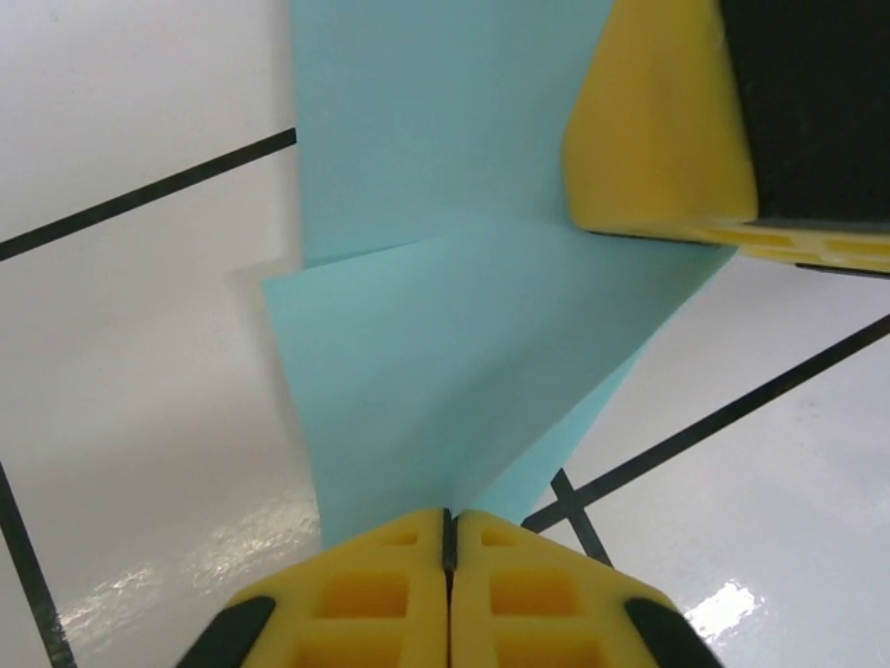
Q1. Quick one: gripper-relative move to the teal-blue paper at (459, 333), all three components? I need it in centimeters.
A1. 0.2 centimeters right; 2.0 centimeters up; 3.9 centimeters forward

